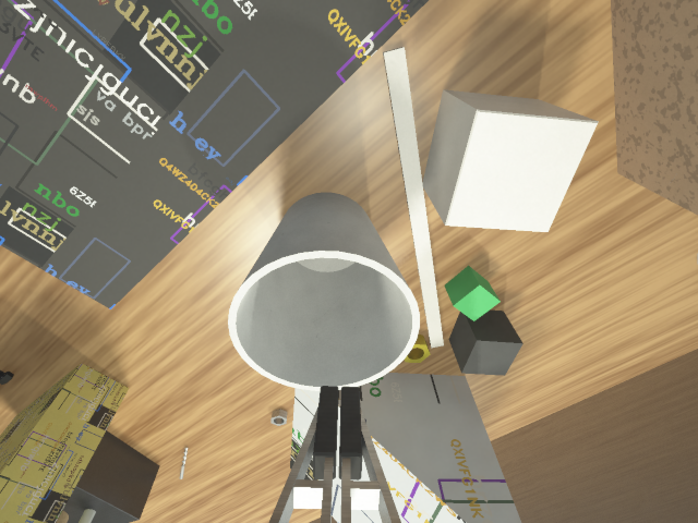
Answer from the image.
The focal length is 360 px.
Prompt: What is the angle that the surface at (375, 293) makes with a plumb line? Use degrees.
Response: 9

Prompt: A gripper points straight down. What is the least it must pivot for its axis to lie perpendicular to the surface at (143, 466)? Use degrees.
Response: 90

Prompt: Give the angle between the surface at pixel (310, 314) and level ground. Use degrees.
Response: 81

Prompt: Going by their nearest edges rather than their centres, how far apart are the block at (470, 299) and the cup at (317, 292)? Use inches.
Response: 2.2

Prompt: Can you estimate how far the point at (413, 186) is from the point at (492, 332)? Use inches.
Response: 4.4

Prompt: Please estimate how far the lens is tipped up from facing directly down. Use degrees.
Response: 34

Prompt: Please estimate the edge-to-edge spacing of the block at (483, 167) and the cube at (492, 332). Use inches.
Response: 3.4

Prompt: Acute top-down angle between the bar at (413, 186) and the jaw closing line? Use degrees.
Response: 75

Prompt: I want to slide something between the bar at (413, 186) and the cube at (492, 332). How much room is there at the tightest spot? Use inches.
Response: 0.2

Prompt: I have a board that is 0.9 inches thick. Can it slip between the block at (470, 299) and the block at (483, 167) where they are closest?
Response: yes

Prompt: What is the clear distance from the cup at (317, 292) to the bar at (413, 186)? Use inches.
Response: 0.9

